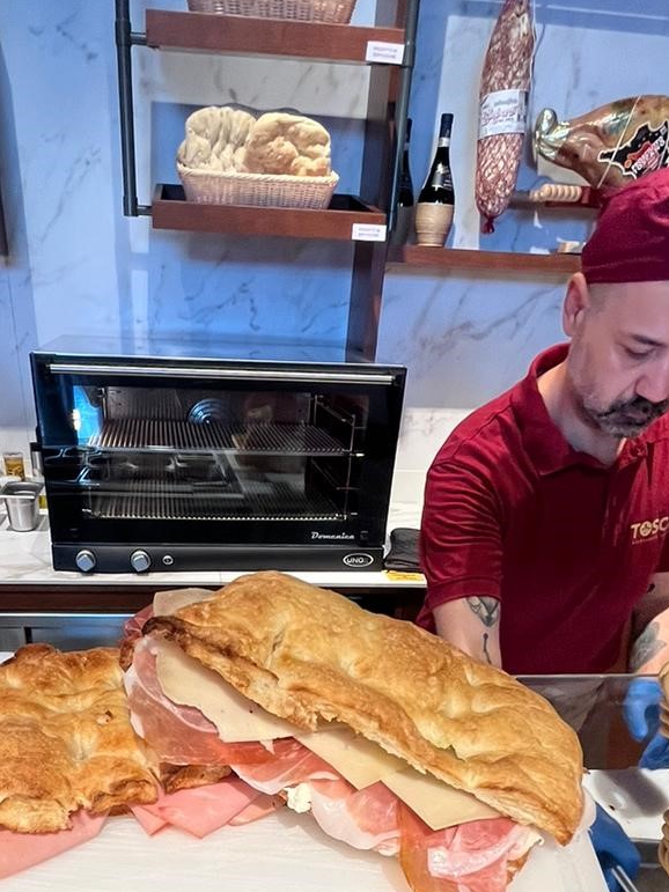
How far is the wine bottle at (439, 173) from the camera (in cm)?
163.5
